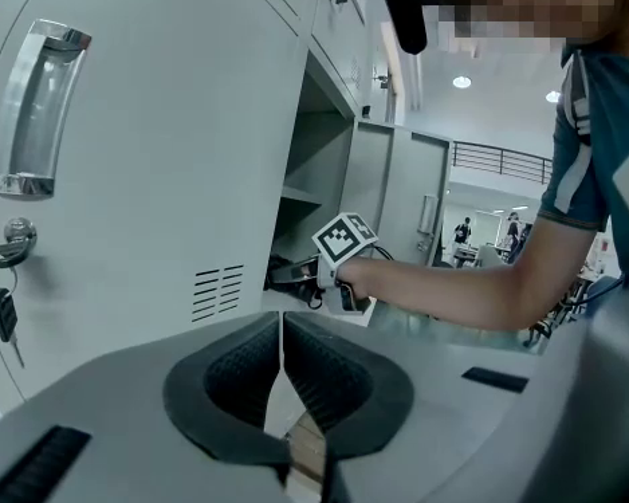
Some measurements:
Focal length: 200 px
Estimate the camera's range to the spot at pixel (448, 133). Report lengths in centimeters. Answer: 507.1 cm.
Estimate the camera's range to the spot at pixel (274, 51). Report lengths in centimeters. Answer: 17.6 cm.
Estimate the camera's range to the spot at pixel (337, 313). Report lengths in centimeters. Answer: 36.5 cm.
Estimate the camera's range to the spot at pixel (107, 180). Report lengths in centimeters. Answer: 9.2 cm.
